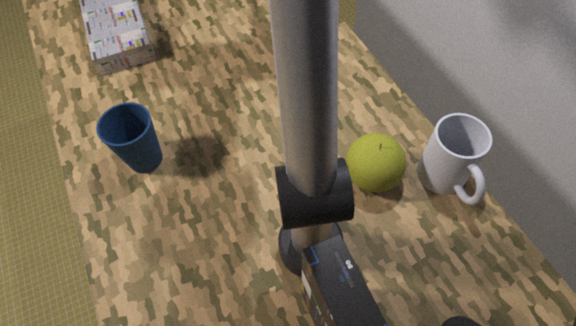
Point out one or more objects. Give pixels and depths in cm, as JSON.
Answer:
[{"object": "mug", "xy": [451, 166], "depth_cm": 48.6}, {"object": "cup", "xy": [126, 130], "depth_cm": 55.9}]

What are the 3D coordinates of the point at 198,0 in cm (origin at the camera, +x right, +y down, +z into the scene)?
(-16.7, -30.3, 76.3)

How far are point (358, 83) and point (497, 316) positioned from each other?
1.221ft

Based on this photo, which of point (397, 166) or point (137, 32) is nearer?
point (397, 166)

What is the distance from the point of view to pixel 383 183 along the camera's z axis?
0.503 meters

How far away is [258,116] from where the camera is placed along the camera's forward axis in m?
0.619

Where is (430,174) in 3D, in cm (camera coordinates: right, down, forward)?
(18.2, 1.5, 52.4)

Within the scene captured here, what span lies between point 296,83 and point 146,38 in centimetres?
47.1

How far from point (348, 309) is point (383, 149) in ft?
0.772

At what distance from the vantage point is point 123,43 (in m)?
0.658

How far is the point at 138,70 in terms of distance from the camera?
0.676 meters

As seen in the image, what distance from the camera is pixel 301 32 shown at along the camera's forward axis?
256 mm

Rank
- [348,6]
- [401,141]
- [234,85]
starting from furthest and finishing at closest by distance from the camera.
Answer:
1. [348,6]
2. [234,85]
3. [401,141]

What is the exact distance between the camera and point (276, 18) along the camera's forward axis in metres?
0.259

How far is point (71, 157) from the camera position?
59.2 centimetres

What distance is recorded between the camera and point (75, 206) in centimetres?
55.1

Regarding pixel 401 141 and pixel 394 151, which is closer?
pixel 394 151

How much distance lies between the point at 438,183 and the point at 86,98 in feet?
1.777
